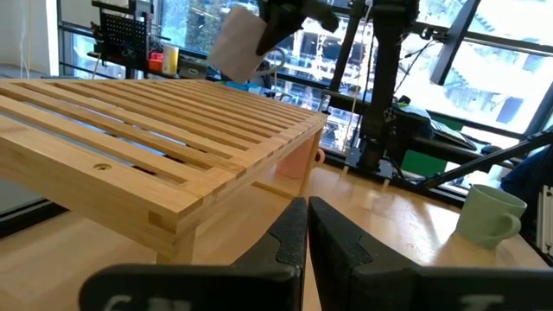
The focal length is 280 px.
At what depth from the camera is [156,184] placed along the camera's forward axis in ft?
0.457

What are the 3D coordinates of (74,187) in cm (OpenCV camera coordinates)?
(-10.2, 1.4, 13.8)

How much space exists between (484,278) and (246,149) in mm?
198

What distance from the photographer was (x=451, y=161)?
1.111m

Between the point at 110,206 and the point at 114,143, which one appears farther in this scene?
the point at 114,143

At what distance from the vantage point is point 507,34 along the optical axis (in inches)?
105.86

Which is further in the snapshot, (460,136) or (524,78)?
(524,78)

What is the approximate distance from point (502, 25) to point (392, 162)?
2.914 m

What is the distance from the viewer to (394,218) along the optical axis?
1.847 ft

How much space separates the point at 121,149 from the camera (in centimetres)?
16.5

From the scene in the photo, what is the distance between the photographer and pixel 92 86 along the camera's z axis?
0.947 feet

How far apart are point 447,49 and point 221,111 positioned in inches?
39.41

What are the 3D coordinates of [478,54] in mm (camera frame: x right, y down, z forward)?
(2038, -1062, 2828)

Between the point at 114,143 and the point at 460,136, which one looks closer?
the point at 114,143

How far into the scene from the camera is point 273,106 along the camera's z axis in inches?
16.76

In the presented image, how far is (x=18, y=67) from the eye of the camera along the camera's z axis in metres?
3.396

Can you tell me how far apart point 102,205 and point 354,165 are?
68.9 centimetres
